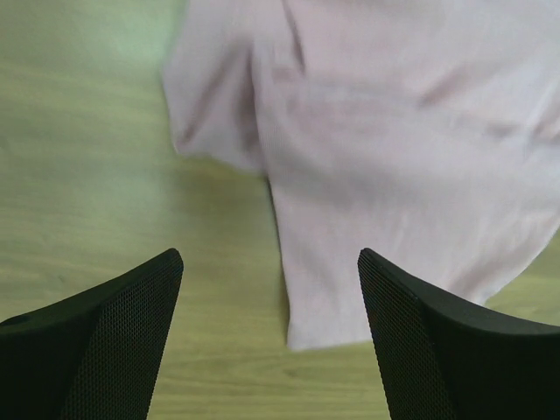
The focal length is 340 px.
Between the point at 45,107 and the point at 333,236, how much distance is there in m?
0.183

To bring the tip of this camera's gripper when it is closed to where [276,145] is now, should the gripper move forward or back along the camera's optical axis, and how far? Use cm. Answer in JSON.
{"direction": "forward", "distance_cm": 5.5}

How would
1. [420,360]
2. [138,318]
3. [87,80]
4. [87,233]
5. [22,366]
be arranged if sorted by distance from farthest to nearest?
[87,233]
[87,80]
[138,318]
[420,360]
[22,366]

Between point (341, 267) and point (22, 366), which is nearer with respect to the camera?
point (22, 366)

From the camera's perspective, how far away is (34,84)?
0.174 metres

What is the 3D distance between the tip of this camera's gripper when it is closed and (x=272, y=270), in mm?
89

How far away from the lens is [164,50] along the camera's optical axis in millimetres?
178

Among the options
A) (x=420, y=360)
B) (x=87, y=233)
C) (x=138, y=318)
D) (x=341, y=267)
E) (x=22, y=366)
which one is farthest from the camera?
(x=341, y=267)

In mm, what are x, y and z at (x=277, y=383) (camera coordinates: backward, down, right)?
(-275, 136, -4)

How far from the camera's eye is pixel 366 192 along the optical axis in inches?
8.72

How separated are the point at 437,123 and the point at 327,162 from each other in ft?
0.238

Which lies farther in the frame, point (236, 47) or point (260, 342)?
point (260, 342)

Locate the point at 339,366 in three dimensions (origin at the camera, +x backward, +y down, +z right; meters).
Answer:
(-0.279, 0.124, 0.046)

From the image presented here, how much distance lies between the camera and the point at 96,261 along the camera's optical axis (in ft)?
0.698

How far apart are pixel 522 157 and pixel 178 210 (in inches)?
9.11

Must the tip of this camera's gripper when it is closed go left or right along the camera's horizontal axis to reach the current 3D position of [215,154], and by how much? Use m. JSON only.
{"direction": "left", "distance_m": 0.033}

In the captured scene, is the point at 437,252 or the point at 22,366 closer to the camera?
the point at 22,366

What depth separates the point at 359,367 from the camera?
0.283m

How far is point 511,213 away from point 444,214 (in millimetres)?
57

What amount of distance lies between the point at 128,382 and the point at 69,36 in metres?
0.167

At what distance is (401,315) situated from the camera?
9.8 centimetres

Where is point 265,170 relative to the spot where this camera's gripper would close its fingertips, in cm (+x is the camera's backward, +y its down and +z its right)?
(-6.0, -4.3, -0.4)

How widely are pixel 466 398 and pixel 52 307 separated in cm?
9.6

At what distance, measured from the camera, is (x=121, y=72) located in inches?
7.02

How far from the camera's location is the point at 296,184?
0.706 feet

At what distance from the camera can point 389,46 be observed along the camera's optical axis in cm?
19.4

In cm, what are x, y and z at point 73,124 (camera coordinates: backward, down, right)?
(-18.3, -4.9, -11.3)
